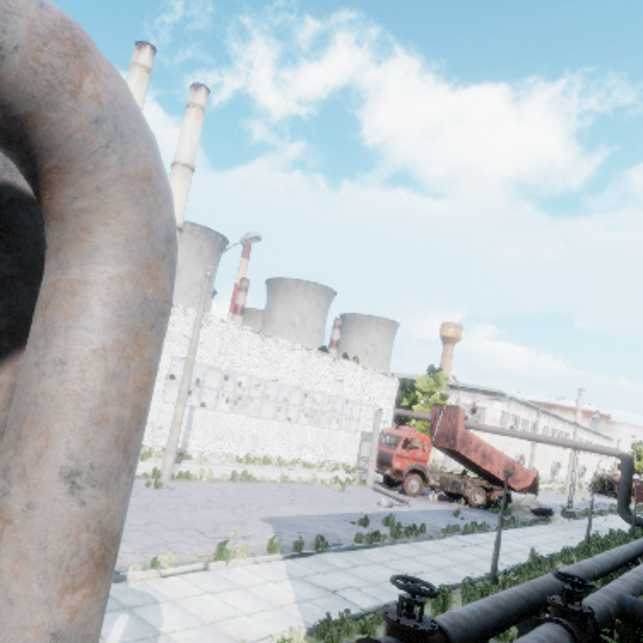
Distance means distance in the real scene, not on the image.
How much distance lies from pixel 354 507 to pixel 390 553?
7.52 m

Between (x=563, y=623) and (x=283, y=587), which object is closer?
(x=563, y=623)

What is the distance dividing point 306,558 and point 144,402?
1402cm

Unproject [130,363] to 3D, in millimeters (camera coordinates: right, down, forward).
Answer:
(-804, 176, 2190)

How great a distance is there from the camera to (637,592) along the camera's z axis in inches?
599

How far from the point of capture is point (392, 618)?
7.43 m

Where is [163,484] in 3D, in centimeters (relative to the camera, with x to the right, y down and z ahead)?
(-589, 603, 1940)

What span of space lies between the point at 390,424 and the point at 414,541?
27834 millimetres

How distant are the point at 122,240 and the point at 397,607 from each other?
7.15 meters

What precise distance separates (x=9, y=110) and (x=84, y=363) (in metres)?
0.98

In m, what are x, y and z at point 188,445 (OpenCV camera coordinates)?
(-7.42, 6.85, 29.28)

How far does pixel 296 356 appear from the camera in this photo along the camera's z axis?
36.7m

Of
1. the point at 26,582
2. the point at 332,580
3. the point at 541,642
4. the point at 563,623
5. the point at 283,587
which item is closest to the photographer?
the point at 26,582

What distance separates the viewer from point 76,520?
2029 mm

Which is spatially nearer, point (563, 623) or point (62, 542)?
point (62, 542)

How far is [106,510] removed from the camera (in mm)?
2130

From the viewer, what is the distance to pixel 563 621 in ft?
32.3

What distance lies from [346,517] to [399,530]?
2.69 metres

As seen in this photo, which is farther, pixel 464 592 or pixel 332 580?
pixel 464 592

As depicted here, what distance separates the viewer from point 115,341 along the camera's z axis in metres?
2.14

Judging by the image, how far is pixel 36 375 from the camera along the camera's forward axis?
2074mm

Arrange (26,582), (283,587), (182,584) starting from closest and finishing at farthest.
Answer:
(26,582) → (182,584) → (283,587)

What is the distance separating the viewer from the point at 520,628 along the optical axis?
12.7 metres
